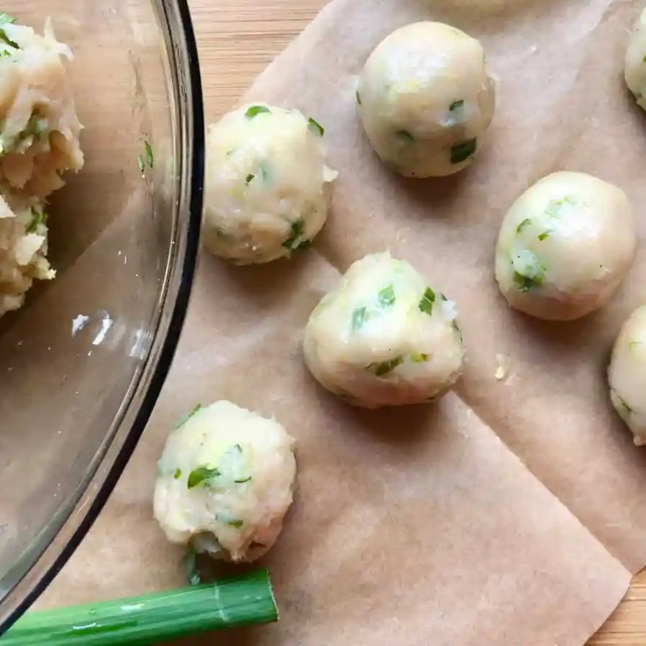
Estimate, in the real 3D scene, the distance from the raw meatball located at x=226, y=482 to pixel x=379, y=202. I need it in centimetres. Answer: roughly 8.3 cm
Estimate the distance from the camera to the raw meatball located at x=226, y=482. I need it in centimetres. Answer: roughly 35.6 cm
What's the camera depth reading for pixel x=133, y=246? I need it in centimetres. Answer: roughly 35.5 cm
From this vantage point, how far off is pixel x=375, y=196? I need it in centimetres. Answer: roughly 38.5 cm
